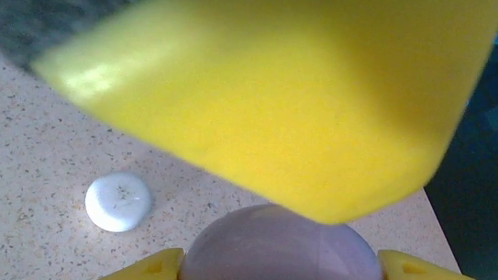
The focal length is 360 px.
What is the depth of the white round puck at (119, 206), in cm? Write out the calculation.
Real size: about 4.7 cm
Edges: (108, 174), (128, 229)
Size in pixels = sqrt((128 - 108)^2 + (229 - 174)^2) = 59 px
Distance = focal length * real size / size in pixels = 360 * 4.7 / 59 = 28.7 cm
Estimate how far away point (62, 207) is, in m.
0.27
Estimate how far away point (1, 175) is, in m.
0.26
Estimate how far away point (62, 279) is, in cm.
25.0
